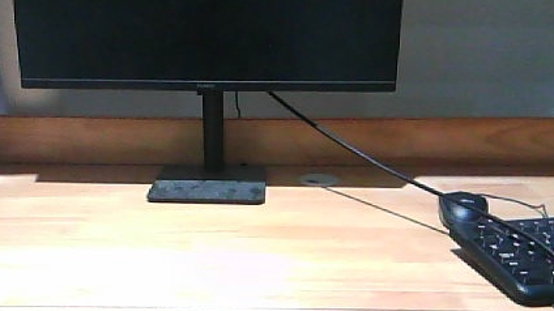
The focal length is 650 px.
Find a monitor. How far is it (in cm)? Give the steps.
Pixel: (208, 8)
Opposite edges: (20, 66), (397, 66)
Apparent size = 397 - 20 = 377 px
Real size ≈ 53.6 cm
Depth = focal length * real size / apparent size = 650 * 53.6 / 377 = 92.4 cm
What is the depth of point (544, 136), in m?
1.118
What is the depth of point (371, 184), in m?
1.019
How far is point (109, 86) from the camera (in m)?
0.938
